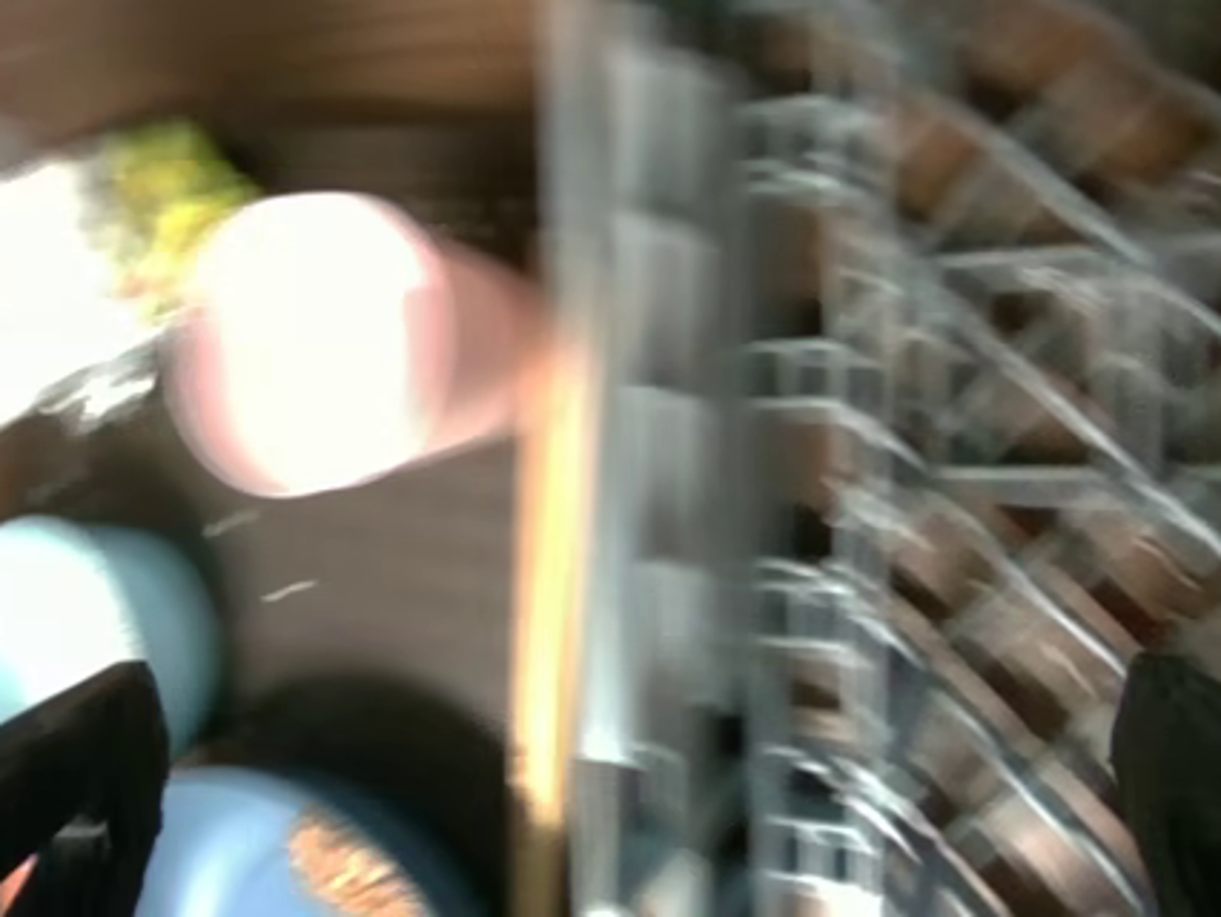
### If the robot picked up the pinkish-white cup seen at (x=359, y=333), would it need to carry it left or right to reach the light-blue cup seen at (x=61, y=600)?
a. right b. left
b

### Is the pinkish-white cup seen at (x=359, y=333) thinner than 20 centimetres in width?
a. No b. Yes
b

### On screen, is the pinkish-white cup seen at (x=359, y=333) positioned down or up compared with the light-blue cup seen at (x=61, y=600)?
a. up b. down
a

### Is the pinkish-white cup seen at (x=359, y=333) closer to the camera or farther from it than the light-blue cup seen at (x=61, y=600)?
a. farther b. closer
b

